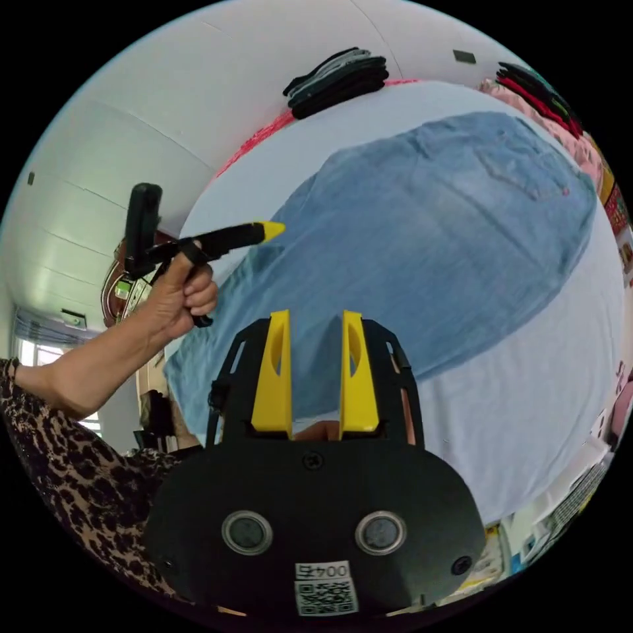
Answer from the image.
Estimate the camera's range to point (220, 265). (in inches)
12.4 inches

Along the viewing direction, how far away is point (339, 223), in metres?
0.203 metres

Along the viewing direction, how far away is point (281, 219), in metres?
0.251 metres

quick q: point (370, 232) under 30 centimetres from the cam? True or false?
true

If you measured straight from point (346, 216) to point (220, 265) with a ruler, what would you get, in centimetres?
25.1 centimetres

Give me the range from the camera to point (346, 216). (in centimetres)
19.9 centimetres

